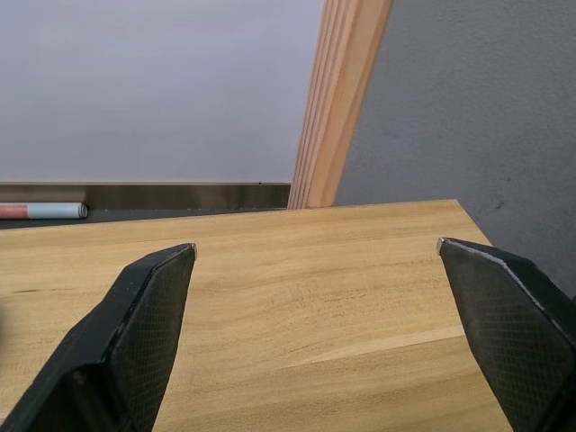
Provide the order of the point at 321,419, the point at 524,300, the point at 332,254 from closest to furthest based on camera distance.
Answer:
1. the point at 524,300
2. the point at 321,419
3. the point at 332,254

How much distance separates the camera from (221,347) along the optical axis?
16.5 cm

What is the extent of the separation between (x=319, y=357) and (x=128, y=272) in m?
0.116

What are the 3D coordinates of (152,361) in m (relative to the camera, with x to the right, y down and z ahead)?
(-0.028, 0.030, 0.072)

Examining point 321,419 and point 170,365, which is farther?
point 321,419

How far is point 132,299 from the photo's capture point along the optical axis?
0.068 meters

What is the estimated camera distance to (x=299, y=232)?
21.5cm

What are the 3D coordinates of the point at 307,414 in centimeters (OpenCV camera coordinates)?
(0.8, 8.5, 14.9)

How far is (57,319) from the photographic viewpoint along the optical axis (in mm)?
169

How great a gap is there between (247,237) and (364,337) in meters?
0.086

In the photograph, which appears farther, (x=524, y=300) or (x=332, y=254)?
(x=332, y=254)

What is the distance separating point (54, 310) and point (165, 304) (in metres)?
0.130

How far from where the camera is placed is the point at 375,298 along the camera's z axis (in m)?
0.188

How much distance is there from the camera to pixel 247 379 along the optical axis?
157 millimetres

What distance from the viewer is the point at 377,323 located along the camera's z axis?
0.179 meters

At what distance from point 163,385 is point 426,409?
128 mm

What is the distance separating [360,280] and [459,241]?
0.331 feet

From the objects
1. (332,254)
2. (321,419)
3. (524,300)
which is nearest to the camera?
(524,300)

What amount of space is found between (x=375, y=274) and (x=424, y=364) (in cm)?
5.1

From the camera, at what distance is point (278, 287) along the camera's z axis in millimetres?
188

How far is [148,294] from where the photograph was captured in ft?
0.233

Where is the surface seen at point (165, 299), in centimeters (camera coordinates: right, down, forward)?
(-2.8, 1.9, 8.0)

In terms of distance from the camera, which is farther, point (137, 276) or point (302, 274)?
point (302, 274)
